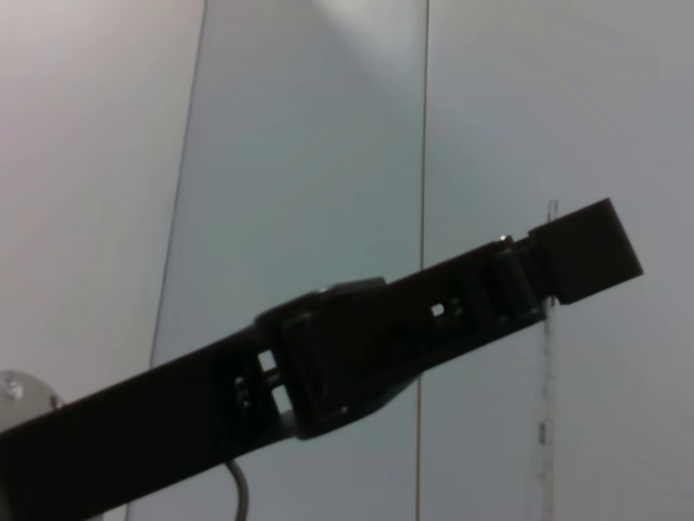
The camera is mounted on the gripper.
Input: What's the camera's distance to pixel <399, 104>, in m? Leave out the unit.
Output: 0.663
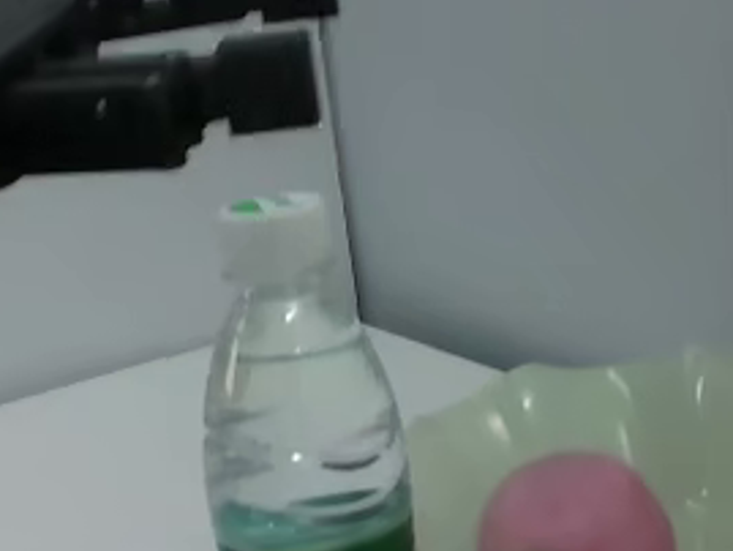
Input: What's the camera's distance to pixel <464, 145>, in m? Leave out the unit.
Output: 0.871
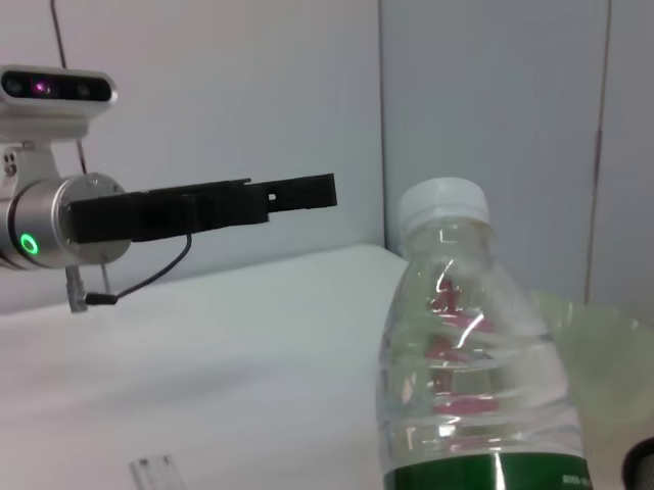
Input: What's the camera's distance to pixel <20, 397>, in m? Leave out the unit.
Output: 0.560
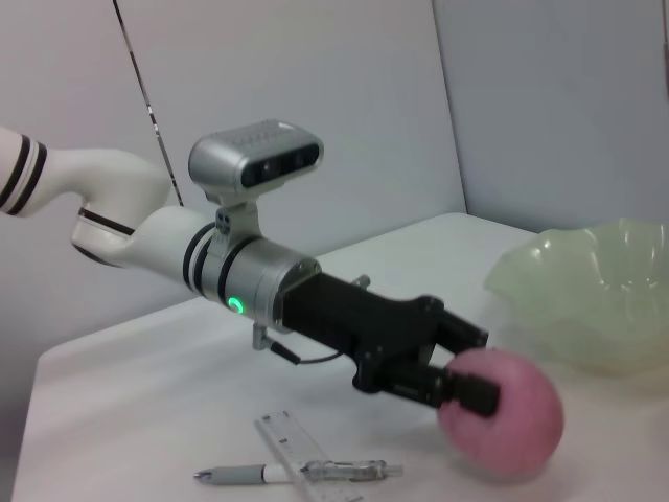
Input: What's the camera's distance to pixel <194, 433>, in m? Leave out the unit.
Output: 0.519
